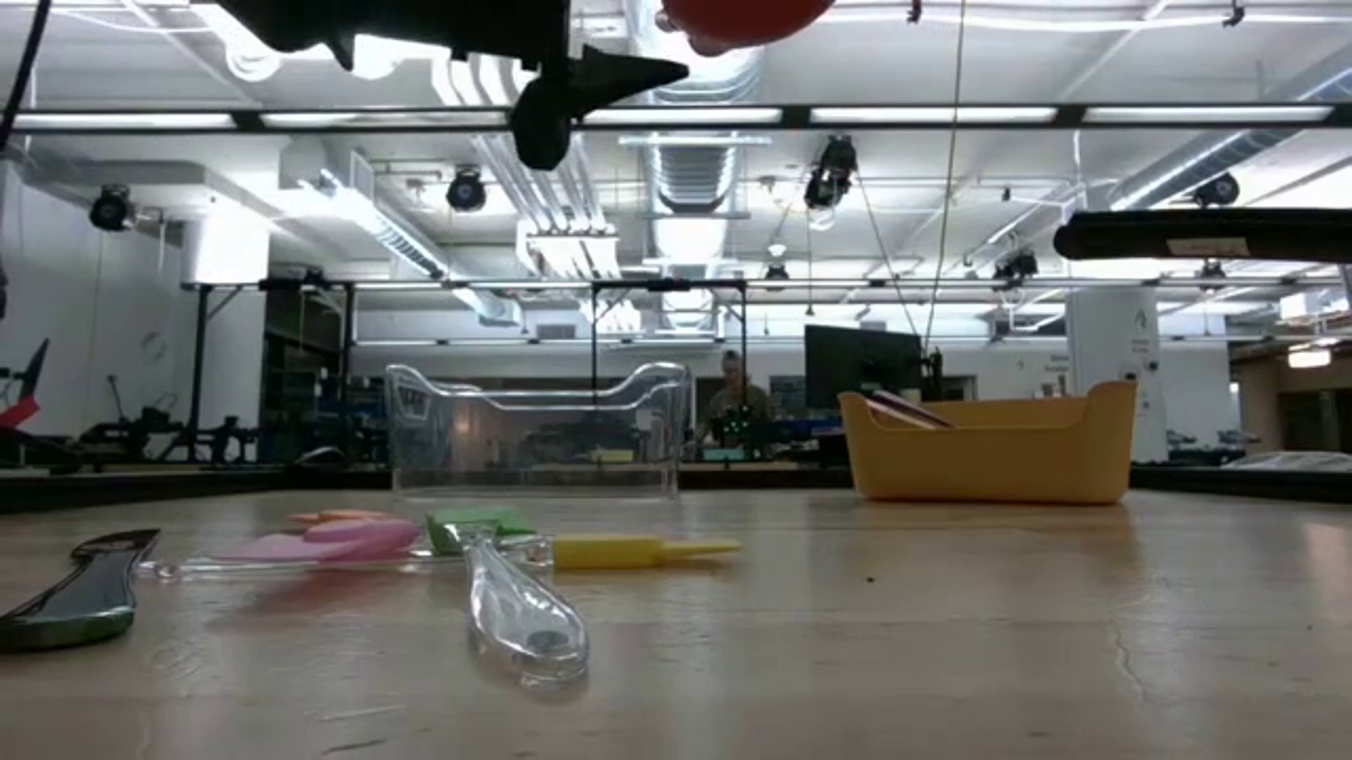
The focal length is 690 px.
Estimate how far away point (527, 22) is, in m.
0.40
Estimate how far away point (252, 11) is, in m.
0.39
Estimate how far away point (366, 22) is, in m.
0.39
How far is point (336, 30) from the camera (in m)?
0.38
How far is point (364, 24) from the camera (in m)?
0.40
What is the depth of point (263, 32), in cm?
41.3
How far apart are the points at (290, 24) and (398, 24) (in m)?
0.07
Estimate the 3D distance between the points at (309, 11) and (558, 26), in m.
0.14
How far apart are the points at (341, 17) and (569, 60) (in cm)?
13.3
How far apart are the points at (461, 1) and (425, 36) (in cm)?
3.6
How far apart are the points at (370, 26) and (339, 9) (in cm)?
1.9
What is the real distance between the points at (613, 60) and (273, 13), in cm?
19.7
